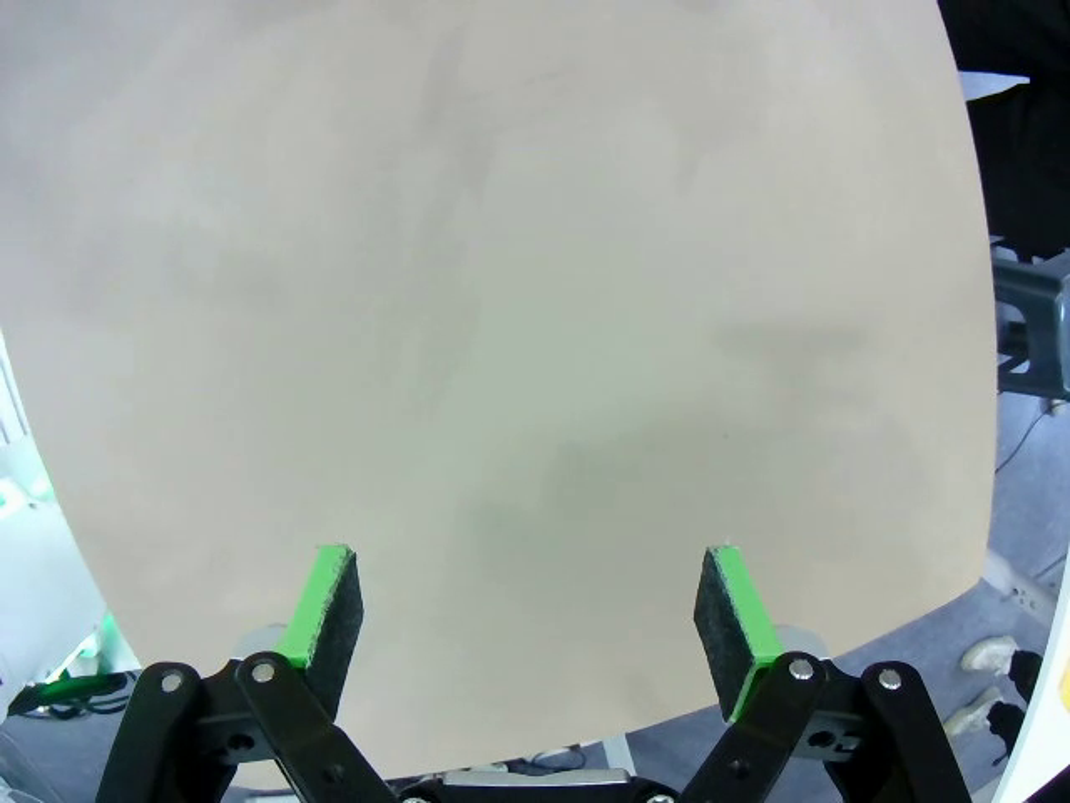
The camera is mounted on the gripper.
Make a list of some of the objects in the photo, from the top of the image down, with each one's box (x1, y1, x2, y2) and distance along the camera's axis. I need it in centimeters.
- dark gray plastic stool: [993, 253, 1070, 400]; 89.8 cm
- white shoe: [960, 636, 1020, 674]; 156.1 cm
- white shoe: [943, 688, 1005, 738]; 161.8 cm

